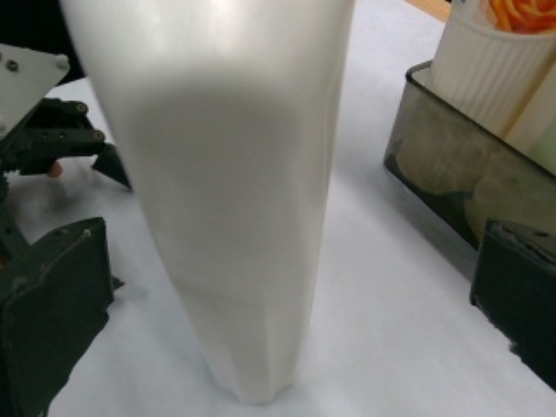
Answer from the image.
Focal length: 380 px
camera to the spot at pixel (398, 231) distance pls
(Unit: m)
Approximately 0.252 m
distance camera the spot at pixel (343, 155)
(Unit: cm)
Approximately 29.4 cm
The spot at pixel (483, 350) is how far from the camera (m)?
Approximately 0.207 m
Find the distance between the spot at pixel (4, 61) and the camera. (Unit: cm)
Approximately 16.4 cm
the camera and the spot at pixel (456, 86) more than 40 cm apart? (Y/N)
N
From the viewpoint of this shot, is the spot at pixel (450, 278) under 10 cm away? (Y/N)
N
